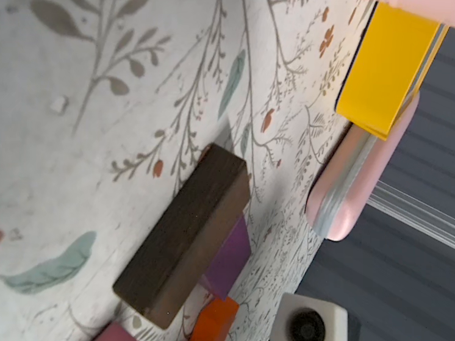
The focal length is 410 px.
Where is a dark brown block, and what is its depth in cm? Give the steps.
Position in the image: (174, 255)
Edge pixels: (136, 310), (242, 160)
Size in pixels = √((242 - 136)² + (310 - 160)²) = 184 px
Actual size ≈ 5.8 cm
Depth = focal length × actual size / size in pixels = 410 × 5.8 / 184 = 12.9 cm
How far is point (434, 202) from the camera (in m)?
0.783
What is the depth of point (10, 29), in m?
0.065
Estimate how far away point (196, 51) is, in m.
0.113
